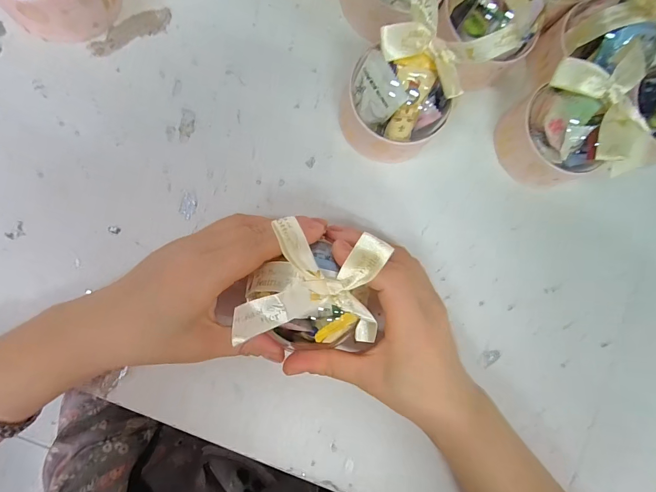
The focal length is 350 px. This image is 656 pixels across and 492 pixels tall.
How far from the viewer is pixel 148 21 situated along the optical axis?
0.280 meters

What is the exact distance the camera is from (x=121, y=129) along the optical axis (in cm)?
26.8

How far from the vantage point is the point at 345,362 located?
0.717ft

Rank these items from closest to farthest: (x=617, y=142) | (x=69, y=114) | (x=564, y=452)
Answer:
(x=617, y=142)
(x=69, y=114)
(x=564, y=452)

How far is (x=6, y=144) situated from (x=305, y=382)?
0.285 metres

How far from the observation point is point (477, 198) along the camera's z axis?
305mm

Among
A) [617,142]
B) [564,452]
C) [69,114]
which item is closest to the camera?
[617,142]

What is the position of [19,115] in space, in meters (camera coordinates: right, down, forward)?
(-0.229, -0.097, 0.257)

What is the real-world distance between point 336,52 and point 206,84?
113mm

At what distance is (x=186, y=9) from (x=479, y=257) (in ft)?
1.060

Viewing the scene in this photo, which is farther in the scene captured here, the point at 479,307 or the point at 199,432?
the point at 479,307

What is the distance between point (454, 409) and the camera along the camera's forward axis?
0.221 metres

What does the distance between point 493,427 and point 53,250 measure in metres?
0.331

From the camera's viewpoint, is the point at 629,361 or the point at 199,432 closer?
the point at 199,432

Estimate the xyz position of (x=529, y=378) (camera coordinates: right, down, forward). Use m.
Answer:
(0.174, 0.114, 0.299)

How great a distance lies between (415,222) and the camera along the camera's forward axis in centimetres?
29.7

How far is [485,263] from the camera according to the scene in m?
0.304

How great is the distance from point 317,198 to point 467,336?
17.4cm

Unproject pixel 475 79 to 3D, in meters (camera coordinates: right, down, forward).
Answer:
(0.130, -0.146, 0.303)

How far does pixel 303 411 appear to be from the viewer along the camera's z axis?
0.270m

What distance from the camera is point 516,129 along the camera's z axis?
0.289 metres

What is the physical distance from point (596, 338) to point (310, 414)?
26.2 centimetres

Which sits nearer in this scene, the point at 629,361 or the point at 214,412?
the point at 214,412
